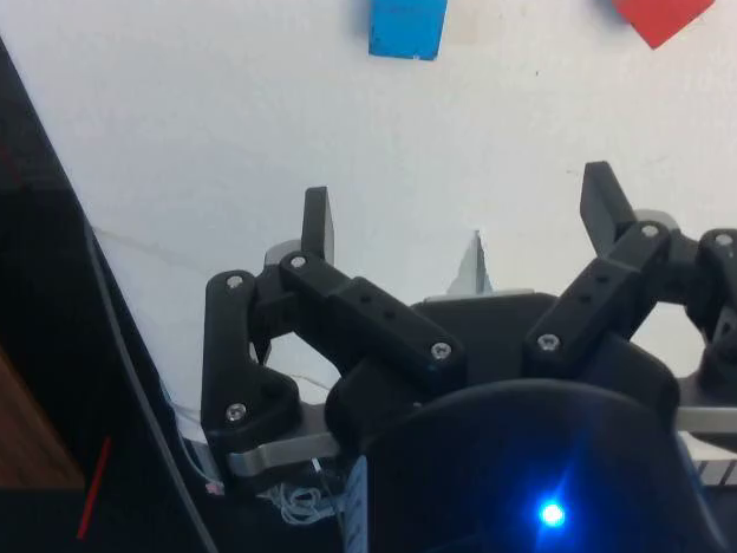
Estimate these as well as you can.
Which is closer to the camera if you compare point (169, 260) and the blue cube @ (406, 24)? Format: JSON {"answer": "blue cube @ (406, 24)"}
